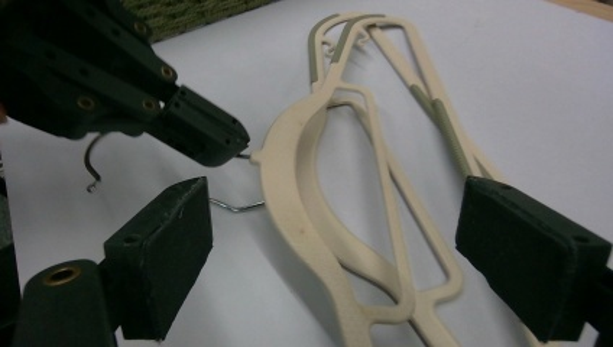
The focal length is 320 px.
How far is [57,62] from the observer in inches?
4.13

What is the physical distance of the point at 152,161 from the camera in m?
0.210

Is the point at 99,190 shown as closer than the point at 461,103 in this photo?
Yes

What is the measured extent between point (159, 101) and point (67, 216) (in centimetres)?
10.5

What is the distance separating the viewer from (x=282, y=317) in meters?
0.145

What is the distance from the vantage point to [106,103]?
0.115 metres

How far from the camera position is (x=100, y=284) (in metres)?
0.058

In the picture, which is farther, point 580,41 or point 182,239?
point 580,41

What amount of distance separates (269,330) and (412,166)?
126mm

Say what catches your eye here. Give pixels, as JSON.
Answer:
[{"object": "cream hangers", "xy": [304, 180]}]

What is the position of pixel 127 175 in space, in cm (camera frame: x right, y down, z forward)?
(-11.6, 0.2, 20.3)

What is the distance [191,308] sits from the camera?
14.9 centimetres

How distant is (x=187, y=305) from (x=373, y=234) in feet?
0.329

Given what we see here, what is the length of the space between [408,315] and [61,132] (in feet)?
0.508

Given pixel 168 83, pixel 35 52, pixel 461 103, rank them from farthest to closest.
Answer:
pixel 461 103
pixel 168 83
pixel 35 52

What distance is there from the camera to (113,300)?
0.211ft

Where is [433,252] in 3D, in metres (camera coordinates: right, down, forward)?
(0.066, 0.041, 0.163)

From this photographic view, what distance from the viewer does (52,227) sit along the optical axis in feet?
0.593
